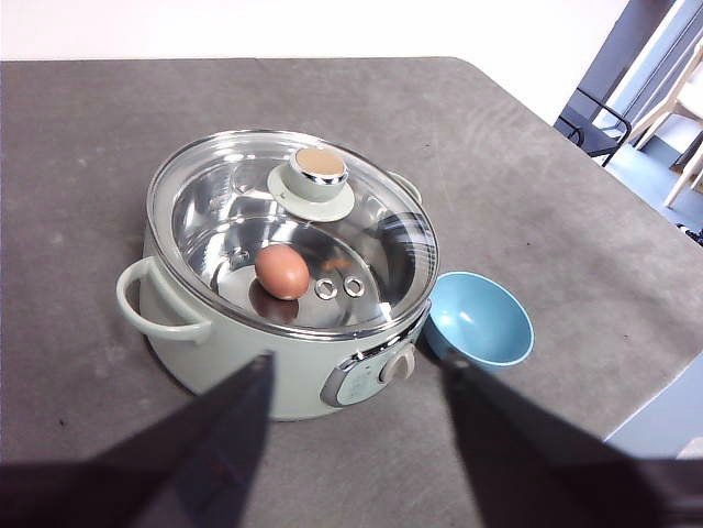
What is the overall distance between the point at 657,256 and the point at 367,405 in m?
0.607

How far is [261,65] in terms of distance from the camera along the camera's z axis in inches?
34.38

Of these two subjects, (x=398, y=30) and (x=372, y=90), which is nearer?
(x=372, y=90)

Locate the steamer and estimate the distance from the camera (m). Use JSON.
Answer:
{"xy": [236, 352], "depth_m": 0.350}

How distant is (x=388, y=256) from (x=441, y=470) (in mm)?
203

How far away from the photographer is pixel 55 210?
1.684ft

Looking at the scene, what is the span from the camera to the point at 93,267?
1.575 feet

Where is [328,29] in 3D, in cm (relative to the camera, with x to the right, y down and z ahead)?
(-5.8, -44.6, 95.0)

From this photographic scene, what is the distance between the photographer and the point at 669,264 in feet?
2.655

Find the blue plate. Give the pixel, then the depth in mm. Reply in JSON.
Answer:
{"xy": [481, 321], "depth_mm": 559}

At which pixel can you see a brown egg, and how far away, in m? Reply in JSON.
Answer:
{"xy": [282, 271], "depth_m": 0.446}

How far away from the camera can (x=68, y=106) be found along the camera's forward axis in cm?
63.4

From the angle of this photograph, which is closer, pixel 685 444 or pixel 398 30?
pixel 685 444

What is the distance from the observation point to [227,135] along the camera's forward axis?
17.87 inches

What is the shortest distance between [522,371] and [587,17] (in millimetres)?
1287

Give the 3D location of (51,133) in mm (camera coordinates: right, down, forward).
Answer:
(-363, -154, 590)

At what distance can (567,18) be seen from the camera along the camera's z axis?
4.492 feet

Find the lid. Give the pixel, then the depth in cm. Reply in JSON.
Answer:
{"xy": [363, 237], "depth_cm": 52.0}

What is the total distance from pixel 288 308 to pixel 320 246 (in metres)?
0.081

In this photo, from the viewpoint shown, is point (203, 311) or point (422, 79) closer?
point (203, 311)

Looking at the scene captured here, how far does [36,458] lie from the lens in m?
0.355
